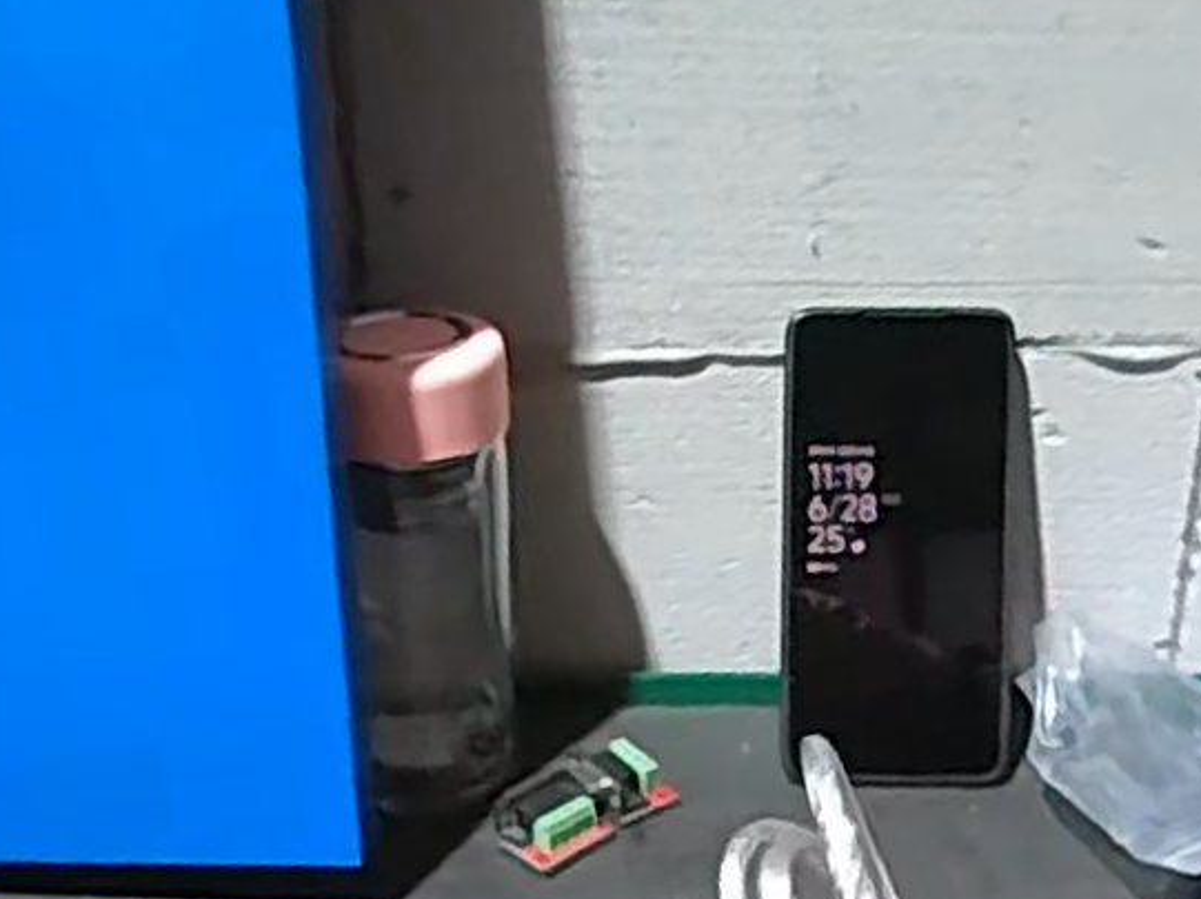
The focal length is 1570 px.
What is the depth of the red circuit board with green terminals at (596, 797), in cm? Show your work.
Edge pixels: (500, 848), (656, 760)
Actual span ≈ 5.9 cm
Span in pixels = √((656 − 500)² + (848 − 760)²) = 179 px
Depth = focal length × actual span / span in pixels = 1570 × 5.9 / 179 = 51.7 cm
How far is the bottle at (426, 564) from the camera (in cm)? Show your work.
Edge pixels: (422, 308), (432, 816)
Actual span ≈ 16.4 cm
Span in pixels = √((432 − 422)² + (816 − 308)²) = 508 px
Depth = focal length × actual span / span in pixels = 1570 × 16.4 / 508 = 50.7 cm
